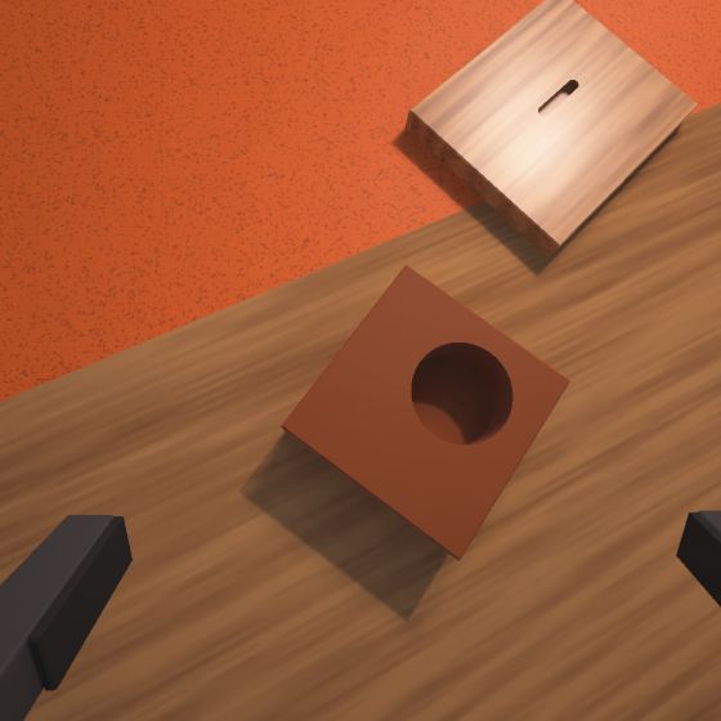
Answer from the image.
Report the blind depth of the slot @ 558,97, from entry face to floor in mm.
About 4 mm.
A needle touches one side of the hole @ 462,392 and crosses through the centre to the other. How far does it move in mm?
About 30 mm.
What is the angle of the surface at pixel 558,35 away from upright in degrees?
About 90 deg.
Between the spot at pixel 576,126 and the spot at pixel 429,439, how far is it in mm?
About 130 mm.
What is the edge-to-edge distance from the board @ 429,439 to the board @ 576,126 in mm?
About 43 mm.
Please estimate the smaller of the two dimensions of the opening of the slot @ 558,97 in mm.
About 4 mm.
